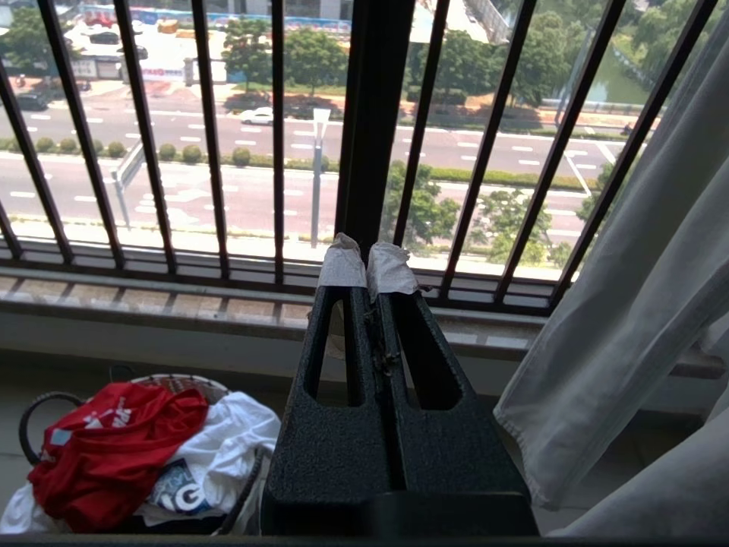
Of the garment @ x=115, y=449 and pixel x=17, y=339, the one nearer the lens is the garment @ x=115, y=449.
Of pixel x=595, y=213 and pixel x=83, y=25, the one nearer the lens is pixel x=83, y=25.
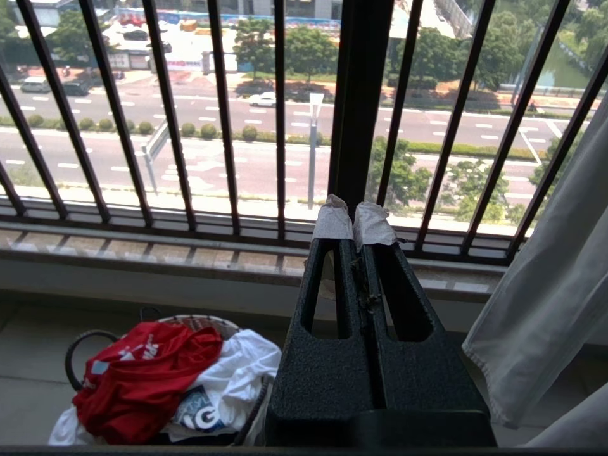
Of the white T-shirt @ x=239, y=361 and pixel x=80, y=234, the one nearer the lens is the white T-shirt @ x=239, y=361.
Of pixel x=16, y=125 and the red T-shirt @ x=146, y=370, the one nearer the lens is the red T-shirt @ x=146, y=370.
